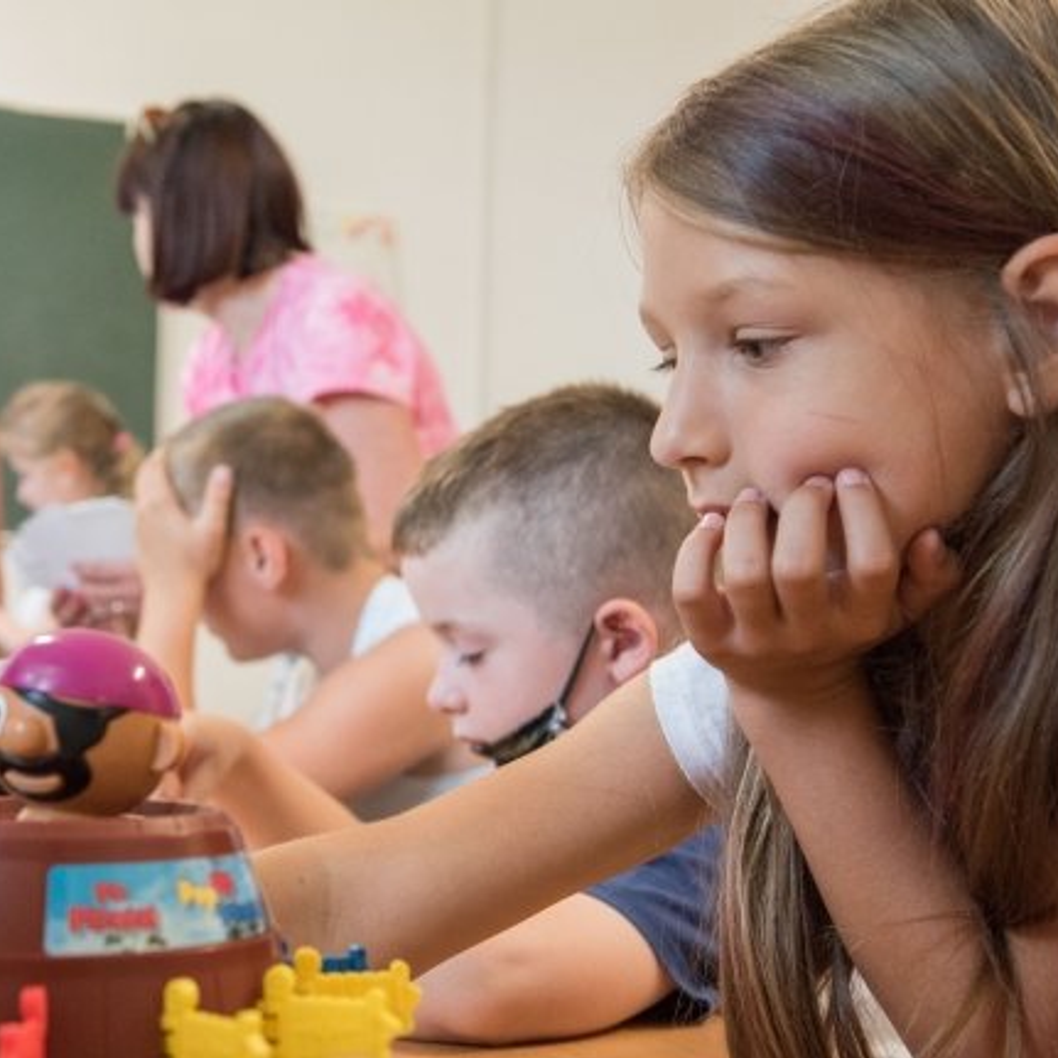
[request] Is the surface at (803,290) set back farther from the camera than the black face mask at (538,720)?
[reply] no
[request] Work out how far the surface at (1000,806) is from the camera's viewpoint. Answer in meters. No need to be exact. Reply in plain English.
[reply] Measured from the camera, the surface at (1000,806) is 1.14 m away.
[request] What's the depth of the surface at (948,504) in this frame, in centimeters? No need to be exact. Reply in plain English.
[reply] The camera sees the surface at (948,504) at a depth of 115 cm.
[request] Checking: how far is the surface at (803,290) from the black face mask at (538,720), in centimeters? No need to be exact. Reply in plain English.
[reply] The 3D distance between the surface at (803,290) and the black face mask at (538,720) comes to 51 cm.
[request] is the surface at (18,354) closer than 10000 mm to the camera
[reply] yes
